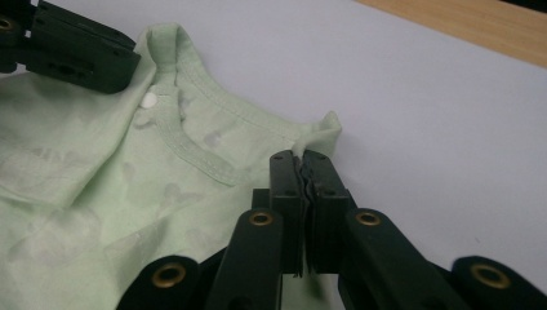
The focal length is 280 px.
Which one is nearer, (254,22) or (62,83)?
(62,83)

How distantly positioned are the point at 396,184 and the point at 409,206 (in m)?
0.010

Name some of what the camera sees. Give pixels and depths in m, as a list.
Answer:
- garment [129,175]: 0.096 m

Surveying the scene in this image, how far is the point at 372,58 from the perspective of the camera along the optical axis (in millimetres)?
161

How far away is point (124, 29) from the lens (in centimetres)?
17.8

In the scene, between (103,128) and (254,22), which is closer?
(103,128)

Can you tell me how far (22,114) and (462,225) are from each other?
18.1 cm

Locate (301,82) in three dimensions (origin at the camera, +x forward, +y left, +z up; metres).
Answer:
(0.152, -0.015, 0.039)

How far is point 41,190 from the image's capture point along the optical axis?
3.62 inches

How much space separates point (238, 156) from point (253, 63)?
75mm

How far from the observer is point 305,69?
0.515 ft

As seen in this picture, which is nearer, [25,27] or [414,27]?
[25,27]

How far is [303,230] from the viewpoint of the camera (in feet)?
0.250

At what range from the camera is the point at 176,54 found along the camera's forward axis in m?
0.140

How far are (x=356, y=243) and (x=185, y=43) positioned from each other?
12.7 cm

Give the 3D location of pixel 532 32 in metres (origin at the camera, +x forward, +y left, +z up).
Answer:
(0.201, -0.186, 0.088)

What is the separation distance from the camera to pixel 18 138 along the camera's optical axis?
10.5cm

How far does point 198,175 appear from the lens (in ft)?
0.317
